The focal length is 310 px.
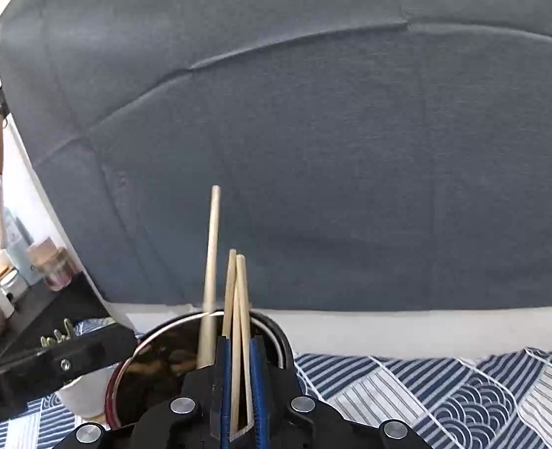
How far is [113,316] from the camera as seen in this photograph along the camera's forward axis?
557 mm

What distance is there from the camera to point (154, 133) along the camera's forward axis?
319 millimetres

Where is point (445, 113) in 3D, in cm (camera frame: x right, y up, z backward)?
(15.1, 10.2, -22.7)

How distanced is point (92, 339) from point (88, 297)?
50.3 cm

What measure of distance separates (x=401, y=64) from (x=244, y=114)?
15.6cm

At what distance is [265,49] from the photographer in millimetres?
246

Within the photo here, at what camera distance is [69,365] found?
10.1 centimetres

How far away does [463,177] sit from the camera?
0.248 metres

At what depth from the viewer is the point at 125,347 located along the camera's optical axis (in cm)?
13.2

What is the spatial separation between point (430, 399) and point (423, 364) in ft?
0.146

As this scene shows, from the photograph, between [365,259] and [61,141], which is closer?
[365,259]

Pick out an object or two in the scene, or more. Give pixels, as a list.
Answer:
- blue-and-white cloth (503, 411)
- thicker pale chopstick (210, 277)

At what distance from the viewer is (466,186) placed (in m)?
0.250

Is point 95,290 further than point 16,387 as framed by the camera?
Yes

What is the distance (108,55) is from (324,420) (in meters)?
0.392

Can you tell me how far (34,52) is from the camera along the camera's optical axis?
29.8 cm

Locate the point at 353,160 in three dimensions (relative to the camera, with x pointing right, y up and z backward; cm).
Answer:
(7.3, 6.1, -27.6)

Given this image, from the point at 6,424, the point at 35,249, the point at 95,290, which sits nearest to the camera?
the point at 6,424
